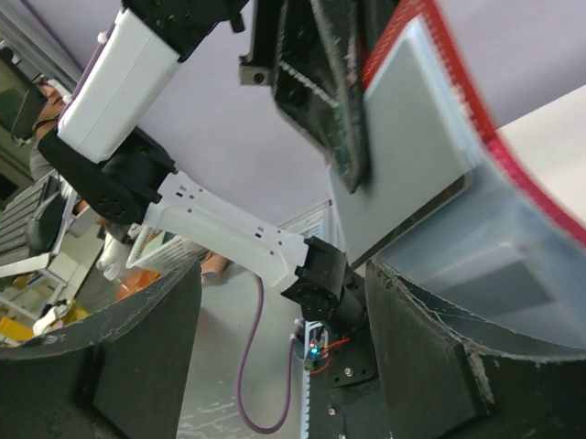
For this image, determine the depth of the spot at 153,297. Answer in inches. A rough figure will do. 4 inches
For this image, determine the depth of the spot at 444,72. Answer in inches. A rough figure will do. 4 inches
For this image, determine the depth of the spot at 569,116. Answer in inches. A rough figure will do. 23 inches
For this image, determine the depth of the spot at 435,98. Answer in inches. A rough figure will do. 4 inches
For this image, determine the depth of the spot at 402,306. Answer in inches. A rough figure will do. 4 inches
For this image, determine the depth of the spot at 450,91. Answer in inches. A rough figure will do. 4 inches
Depth reading at the spot at 344,66 in inches? A rough figure will do. 6 inches
Based on this photo, what's the distance between the spot at 444,72 and the spot at 569,116 in inches? A rough figure will do. 24 inches
